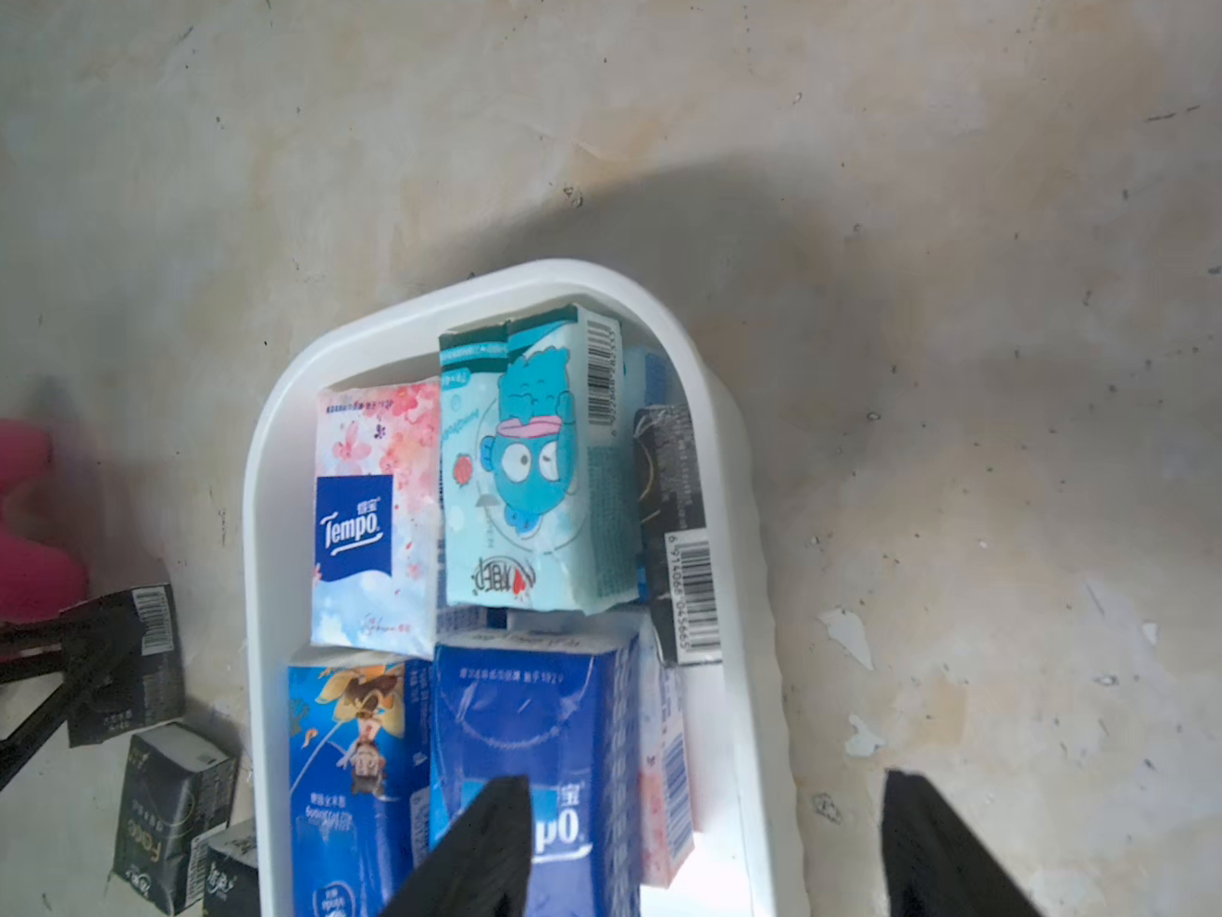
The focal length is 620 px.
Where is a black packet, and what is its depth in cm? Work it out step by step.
Location: (180, 776)
Edges: (120, 810), (222, 827)
Size in the image = sqrt((222 - 120)**2 + (827 - 810)**2) = 103 px
True size ~ 4.7 cm
Depth = focal length * true size / size in the image = 620 * 4.7 / 103 = 28.3 cm
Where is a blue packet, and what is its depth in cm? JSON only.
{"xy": [359, 710], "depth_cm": 17.6}
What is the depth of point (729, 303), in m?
0.208
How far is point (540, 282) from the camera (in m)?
0.160
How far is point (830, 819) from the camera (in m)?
0.189
